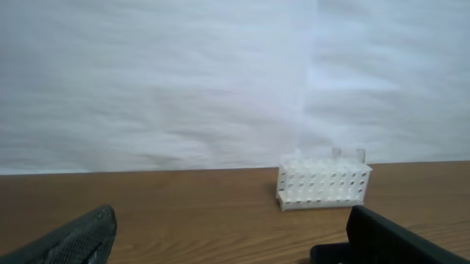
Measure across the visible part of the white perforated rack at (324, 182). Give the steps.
Actual span ≈ 18.8 cm
Edge pixels: (277, 181), (368, 176)
Span in pixels = √((368 - 277)² + (181 - 176)²) = 91 px
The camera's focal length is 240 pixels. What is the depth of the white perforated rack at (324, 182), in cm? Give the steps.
Distance from the camera = focal length · actual span / span in pixels = 240 · 18.8 / 91 = 49.6 cm
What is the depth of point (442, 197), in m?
0.549
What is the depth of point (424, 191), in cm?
57.2
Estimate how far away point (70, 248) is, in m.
0.072
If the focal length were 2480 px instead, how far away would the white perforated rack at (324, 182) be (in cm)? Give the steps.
Distance from the camera = focal length · actual span / span in pixels = 2480 · 18.8 / 91 = 512.4 cm
